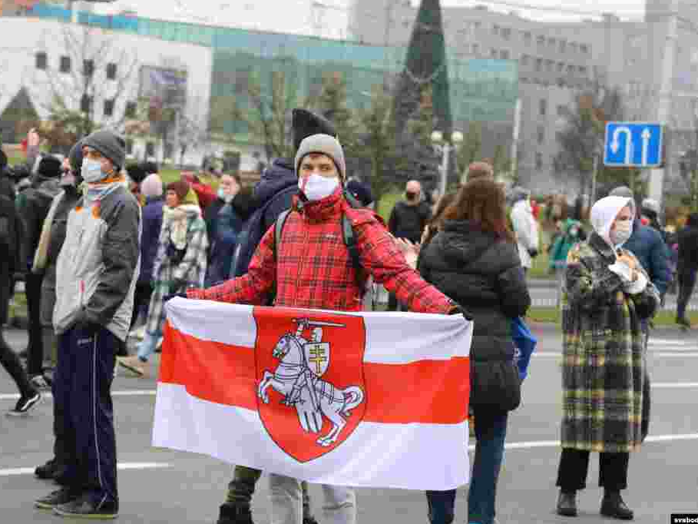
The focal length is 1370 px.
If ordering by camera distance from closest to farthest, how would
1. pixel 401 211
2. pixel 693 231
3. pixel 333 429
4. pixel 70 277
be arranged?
pixel 333 429, pixel 70 277, pixel 401 211, pixel 693 231

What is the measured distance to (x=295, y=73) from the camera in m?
71.8

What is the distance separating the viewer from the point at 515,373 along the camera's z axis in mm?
7154

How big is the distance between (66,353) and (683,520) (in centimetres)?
372

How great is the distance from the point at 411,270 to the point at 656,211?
10413 mm

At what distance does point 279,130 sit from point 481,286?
42506 millimetres

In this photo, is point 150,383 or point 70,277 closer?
point 70,277

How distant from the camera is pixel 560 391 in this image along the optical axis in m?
14.2

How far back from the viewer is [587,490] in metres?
9.11

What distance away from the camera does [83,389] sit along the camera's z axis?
24.1 feet

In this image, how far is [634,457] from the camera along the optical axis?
415 inches

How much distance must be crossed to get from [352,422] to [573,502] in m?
2.64

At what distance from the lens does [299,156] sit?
6.37 metres

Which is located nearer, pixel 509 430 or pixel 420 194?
pixel 509 430

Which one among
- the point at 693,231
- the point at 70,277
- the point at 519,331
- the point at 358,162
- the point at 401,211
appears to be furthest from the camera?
the point at 358,162

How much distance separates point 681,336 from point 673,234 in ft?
38.5

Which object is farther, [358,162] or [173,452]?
[358,162]

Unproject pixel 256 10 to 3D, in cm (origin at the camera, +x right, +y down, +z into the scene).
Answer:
(-318, -860, 4699)

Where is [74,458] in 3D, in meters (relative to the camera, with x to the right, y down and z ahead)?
(-1.52, 1.09, 7.61)

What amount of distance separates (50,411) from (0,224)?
1542 millimetres

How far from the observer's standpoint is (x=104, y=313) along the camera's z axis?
7.30 meters

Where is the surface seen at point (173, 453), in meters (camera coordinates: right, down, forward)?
(-1.23, 1.34, 9.60)

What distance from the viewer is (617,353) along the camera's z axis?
806 cm
